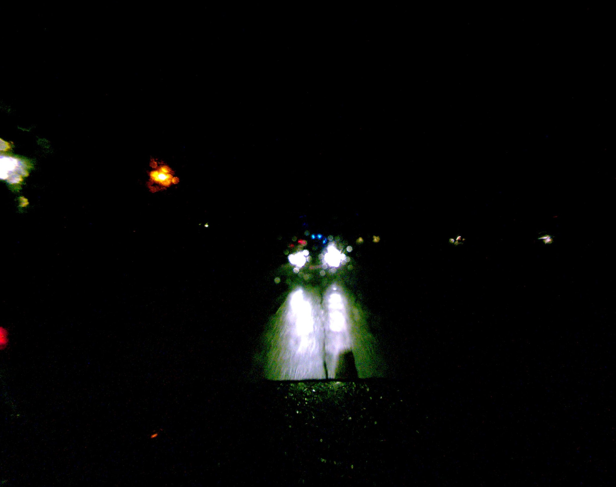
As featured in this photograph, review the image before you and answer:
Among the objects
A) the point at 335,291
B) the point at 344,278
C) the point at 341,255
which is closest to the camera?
the point at 335,291

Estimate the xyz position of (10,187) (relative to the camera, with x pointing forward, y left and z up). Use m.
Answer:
(35.74, 37.13, 6.90)

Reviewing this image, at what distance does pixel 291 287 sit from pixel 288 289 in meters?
0.36

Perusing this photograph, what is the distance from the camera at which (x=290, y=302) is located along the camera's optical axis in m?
7.69

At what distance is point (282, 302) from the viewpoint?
764cm

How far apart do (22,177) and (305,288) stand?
47205mm

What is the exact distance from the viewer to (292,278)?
1265 cm

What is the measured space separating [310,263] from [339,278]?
5.37 feet

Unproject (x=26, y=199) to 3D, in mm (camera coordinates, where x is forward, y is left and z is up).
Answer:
(35197, 34821, 5295)

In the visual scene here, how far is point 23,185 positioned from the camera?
3772 centimetres

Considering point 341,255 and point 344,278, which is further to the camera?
point 341,255

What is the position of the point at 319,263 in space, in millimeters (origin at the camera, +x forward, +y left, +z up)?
(11207, -496, -886)

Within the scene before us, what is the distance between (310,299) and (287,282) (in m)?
3.68

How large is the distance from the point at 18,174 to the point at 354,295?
4958 cm

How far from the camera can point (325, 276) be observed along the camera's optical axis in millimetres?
12940

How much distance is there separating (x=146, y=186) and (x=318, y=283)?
189ft

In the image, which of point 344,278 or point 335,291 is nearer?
point 335,291

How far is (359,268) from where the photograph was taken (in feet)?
50.6

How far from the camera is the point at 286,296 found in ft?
27.7

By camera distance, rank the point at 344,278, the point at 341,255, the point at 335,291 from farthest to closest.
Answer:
the point at 341,255
the point at 344,278
the point at 335,291

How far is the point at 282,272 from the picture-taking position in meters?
15.1

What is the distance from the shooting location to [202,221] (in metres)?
26.1
